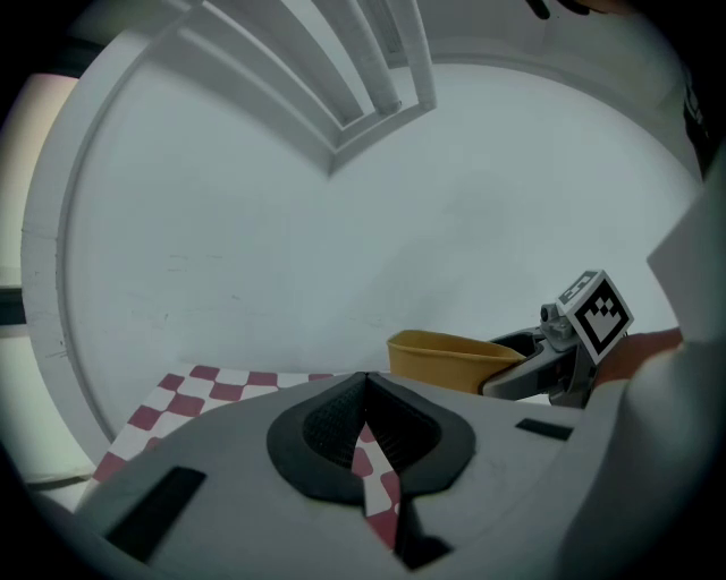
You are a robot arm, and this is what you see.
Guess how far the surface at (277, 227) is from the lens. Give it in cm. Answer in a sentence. Along the camera's viewing axis, the surface at (277, 227) is 62.4 cm out.
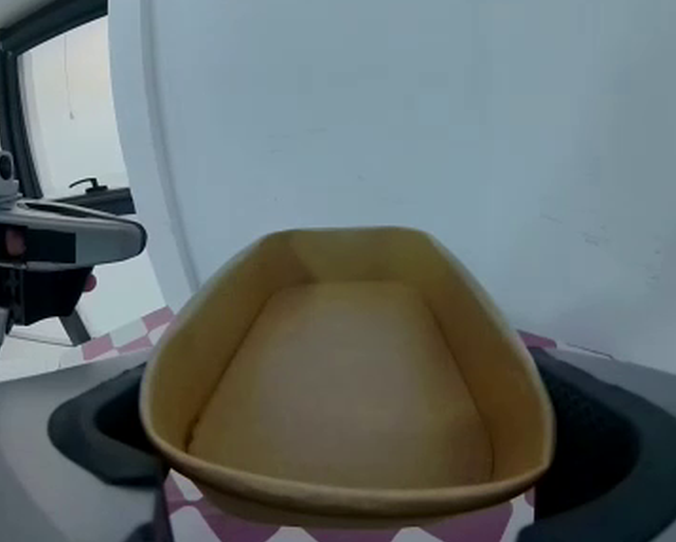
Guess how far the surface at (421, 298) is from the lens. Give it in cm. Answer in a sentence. Along the camera's viewing axis, the surface at (421, 298) is 17.1 cm out.
